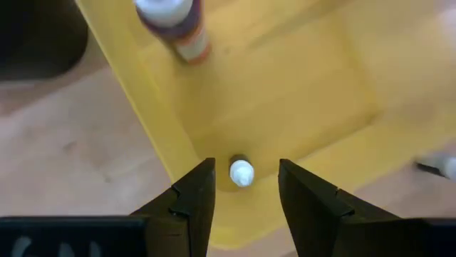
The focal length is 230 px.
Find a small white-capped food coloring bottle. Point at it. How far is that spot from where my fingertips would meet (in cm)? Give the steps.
Where the fingertips would meet: at (251, 170), depth ≈ 11.0 cm
Small white-capped food coloring bottle: at (242, 172), depth ≈ 17.2 cm
Forward = object depth - fingertip depth = 17.2 - 11.0 = 6.2 cm
Right of the fingertips ≈ -0.1 cm
Down from the fingertips ≈ 1.2 cm
Straight-line distance = √(forward² + right² + down²) = √(6.2² + (-0.1)² + 1.2²) = 6.3 cm
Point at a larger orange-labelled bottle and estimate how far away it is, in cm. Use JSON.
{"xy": [178, 26], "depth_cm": 10.9}
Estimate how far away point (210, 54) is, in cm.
19.6
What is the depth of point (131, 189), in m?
0.202
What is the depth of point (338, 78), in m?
0.201
